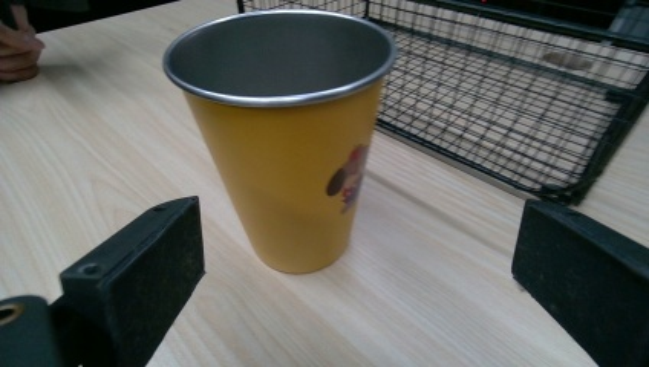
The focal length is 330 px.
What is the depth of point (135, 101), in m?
0.32
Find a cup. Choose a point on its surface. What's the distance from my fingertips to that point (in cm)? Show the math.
Where the fingertips would meet: pixel (350, 202), depth ≈ 11.2 cm
Cup: pixel (286, 146), depth ≈ 11.1 cm
Forward = object depth - fingertip depth = 11.1 - 11.2 = -0.1 cm
Right of the fingertips ≈ -2.1 cm
Down from the fingertips ≈ -1.9 cm
Straight-line distance = √(forward² + right² + down²) = √((-0.1)² + (-2.1)² + (-1.9)²) = 2.8 cm
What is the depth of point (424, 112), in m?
0.29
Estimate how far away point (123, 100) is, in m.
0.32
